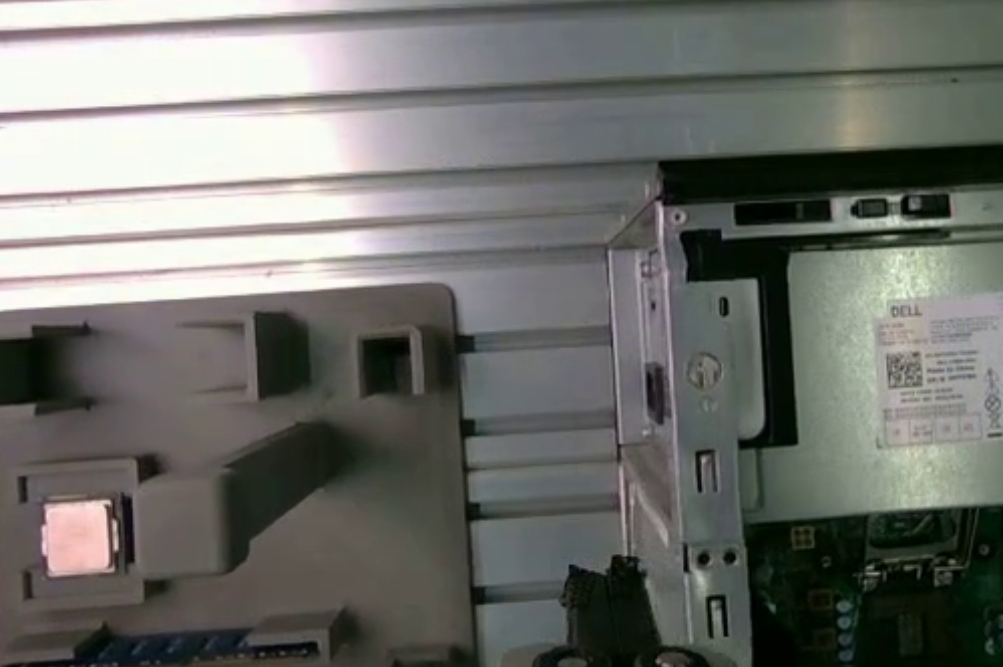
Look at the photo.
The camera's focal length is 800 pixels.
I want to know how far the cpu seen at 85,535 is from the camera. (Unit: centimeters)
It's about 35.2 centimeters away.
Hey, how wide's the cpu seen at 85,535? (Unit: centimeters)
3.2 centimeters or so.
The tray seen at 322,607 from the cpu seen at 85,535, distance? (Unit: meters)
That's roughly 0.110 meters.
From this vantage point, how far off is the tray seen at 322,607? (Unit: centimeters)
Approximately 36.7 centimeters.
